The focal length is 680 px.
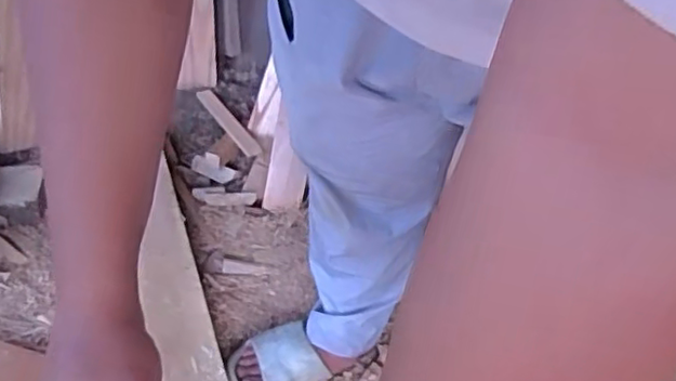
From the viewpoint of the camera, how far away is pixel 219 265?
4.131 feet

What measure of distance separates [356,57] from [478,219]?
37.1cm

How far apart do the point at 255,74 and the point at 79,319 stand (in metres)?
1.320

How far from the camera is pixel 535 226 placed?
0.693ft

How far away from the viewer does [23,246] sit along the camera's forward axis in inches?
47.78

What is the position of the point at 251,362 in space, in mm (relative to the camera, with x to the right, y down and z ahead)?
(-146, 284, 1083)

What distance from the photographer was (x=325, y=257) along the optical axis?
0.968 meters

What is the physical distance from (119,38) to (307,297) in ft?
2.981

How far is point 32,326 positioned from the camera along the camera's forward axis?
3.569 ft

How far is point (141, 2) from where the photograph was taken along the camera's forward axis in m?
0.377

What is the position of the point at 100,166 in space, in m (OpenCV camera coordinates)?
(-0.137, -0.014, 0.375)

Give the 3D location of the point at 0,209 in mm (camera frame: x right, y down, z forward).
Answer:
(-650, 36, 1227)

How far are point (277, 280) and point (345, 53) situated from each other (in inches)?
29.06

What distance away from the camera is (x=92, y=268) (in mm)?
363

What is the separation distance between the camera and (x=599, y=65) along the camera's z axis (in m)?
0.184

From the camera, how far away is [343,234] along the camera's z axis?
900 mm

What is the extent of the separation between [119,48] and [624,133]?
279mm
